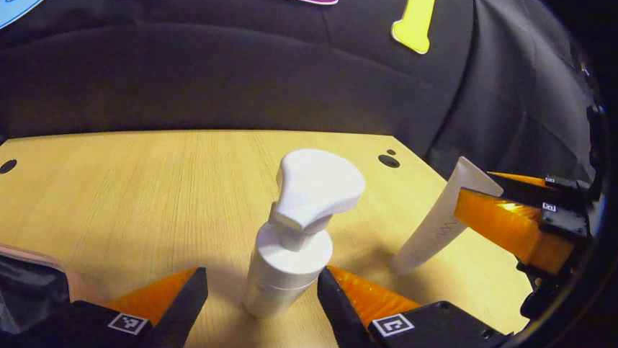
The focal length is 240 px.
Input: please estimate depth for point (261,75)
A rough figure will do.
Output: About 39 centimetres.
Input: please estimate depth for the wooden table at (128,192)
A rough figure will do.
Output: About 27 centimetres.
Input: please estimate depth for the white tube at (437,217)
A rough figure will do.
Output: About 22 centimetres.
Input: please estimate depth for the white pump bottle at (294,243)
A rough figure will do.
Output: About 11 centimetres.
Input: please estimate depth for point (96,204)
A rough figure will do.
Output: About 23 centimetres.
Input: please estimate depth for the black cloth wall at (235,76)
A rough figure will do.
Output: About 37 centimetres.
